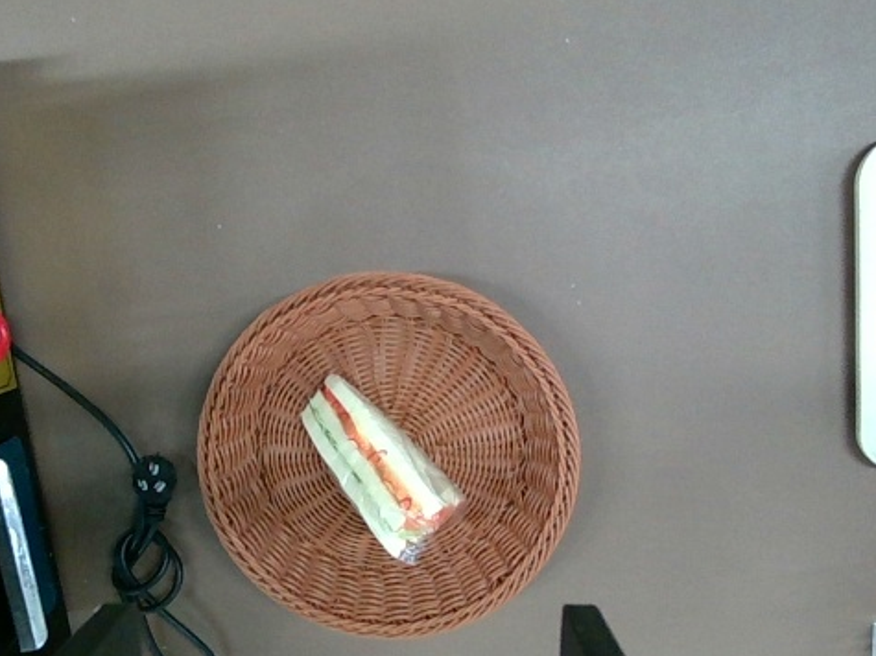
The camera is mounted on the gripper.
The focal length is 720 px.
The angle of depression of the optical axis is 83°.
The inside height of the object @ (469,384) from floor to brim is 1.7 in.
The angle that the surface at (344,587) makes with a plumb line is 38°.
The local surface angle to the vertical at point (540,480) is 30°.
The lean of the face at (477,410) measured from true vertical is 89°.
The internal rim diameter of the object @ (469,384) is 10.8 in.
